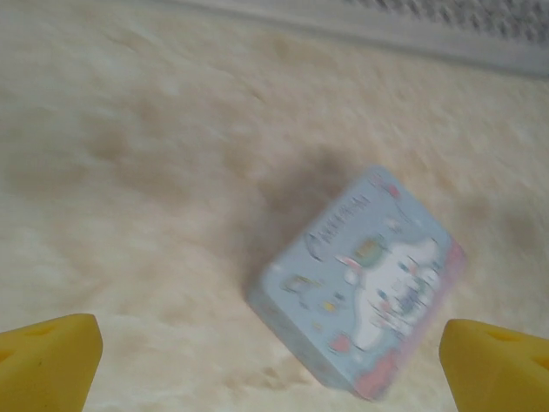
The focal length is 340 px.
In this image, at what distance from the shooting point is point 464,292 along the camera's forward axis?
0.403 metres

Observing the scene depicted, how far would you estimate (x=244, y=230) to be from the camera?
1.145 feet

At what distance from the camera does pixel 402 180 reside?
0.440m

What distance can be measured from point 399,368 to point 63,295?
278 mm

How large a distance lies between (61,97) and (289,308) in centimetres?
30.8

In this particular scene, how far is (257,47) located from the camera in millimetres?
452

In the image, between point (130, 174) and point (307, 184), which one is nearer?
point (130, 174)

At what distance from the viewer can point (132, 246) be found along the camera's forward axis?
1.017ft

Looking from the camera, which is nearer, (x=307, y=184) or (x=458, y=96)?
(x=307, y=184)

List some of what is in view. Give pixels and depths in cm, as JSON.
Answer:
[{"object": "tin", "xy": [361, 280], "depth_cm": 28.3}]

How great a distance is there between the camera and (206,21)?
0.443 metres

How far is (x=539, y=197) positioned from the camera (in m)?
0.511

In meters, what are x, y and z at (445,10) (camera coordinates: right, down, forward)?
(0.260, -0.297, 0.523)

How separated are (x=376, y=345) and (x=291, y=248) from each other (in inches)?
3.92

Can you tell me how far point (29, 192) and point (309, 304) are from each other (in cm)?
26.5

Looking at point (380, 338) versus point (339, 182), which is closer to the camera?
point (380, 338)

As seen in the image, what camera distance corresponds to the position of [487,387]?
0.077 m

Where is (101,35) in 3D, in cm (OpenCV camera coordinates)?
(-19.8, -19.5, 38.6)
